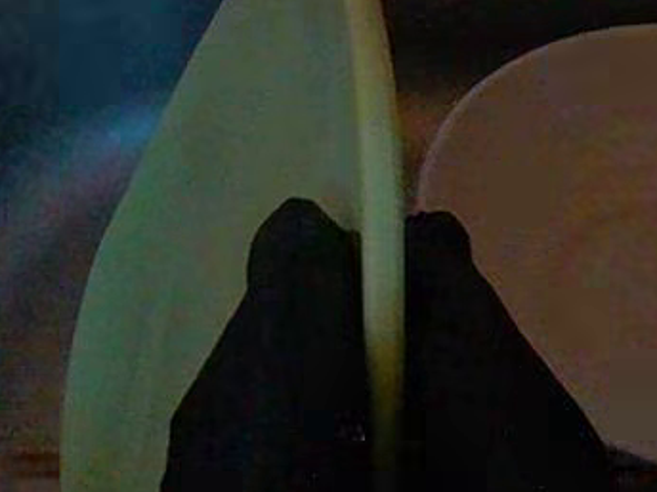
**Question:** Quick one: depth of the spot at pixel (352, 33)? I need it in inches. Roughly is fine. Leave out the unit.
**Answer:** 3

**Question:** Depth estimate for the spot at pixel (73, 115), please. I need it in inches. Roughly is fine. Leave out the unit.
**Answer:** 13

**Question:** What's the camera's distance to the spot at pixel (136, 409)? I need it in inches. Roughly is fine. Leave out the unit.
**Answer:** 8

